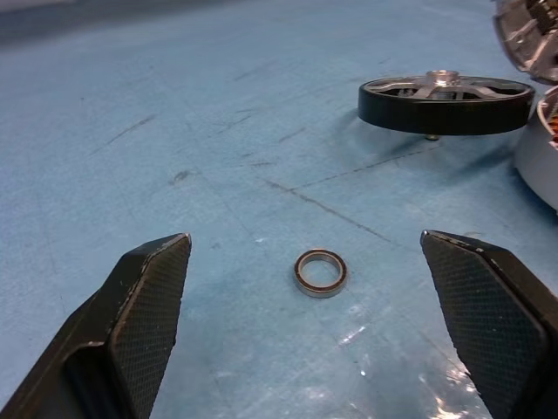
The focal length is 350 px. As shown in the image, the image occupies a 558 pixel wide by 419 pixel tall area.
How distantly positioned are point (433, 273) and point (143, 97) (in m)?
0.239

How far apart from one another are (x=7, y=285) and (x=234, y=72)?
0.212 m

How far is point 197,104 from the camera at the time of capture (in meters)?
0.244

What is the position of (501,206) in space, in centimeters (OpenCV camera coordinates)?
(10.4, -0.2, 15.9)

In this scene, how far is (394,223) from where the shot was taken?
156 millimetres

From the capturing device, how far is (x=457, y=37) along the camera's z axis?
299 millimetres

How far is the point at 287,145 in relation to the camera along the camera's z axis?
0.666 feet

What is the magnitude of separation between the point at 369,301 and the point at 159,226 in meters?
0.101

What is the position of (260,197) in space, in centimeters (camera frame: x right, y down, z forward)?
(-1.0, -0.6, 17.3)

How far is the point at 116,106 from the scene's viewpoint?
0.815 feet

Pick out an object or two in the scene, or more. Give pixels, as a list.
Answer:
- small loose ring (321, 271)

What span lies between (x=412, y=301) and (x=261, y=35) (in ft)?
0.971

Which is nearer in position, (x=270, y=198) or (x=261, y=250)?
(x=261, y=250)

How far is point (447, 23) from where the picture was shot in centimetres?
32.4

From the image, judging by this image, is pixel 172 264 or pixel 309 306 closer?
pixel 172 264

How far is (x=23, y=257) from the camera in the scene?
157mm

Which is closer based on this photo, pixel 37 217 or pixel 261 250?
pixel 261 250

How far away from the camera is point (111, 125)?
0.231 meters
